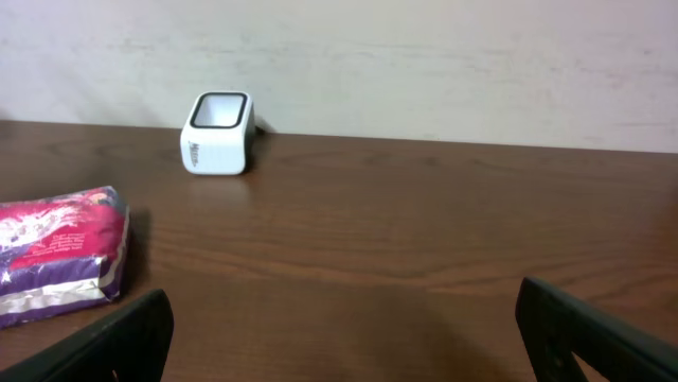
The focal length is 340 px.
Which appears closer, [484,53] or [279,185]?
[279,185]

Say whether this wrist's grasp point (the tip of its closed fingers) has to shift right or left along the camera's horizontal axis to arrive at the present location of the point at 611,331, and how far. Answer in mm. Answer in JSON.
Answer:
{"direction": "right", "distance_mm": 53}

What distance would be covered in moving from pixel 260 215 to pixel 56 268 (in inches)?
7.71

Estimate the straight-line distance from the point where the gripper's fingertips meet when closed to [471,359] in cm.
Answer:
21.6

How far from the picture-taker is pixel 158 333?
0.289 feet

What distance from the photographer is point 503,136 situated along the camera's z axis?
591mm

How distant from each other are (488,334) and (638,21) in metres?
0.52

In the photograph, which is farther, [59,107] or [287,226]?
[59,107]

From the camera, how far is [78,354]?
6.2 cm

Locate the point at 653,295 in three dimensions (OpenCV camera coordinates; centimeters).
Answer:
(29.3, 9.8, 31.5)

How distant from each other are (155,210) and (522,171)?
0.51 metres

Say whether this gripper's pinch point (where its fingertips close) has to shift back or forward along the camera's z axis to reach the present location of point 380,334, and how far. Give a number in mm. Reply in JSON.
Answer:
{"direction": "forward", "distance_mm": 181}

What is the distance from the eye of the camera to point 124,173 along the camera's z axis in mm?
493

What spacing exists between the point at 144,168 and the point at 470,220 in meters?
0.46

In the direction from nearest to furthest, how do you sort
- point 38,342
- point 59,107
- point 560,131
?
point 38,342, point 560,131, point 59,107

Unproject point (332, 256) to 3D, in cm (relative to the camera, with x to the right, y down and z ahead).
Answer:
(-0.4, 6.8, 35.2)

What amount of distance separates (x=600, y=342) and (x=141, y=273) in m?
0.36

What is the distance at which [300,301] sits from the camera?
30.3 cm

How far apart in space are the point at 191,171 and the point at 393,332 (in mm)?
354

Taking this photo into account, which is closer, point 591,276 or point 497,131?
point 591,276

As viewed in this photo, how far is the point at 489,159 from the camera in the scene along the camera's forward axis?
21.58 inches

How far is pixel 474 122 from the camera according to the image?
0.58 meters

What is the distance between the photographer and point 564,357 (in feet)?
0.27

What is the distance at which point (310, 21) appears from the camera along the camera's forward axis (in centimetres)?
52.8

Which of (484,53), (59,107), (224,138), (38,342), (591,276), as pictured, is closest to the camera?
(38,342)

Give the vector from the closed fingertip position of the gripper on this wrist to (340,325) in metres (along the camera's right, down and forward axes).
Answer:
(0.004, 0.077, 0.188)

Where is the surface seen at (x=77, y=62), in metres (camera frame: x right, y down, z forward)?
(-0.450, -0.222, 0.594)
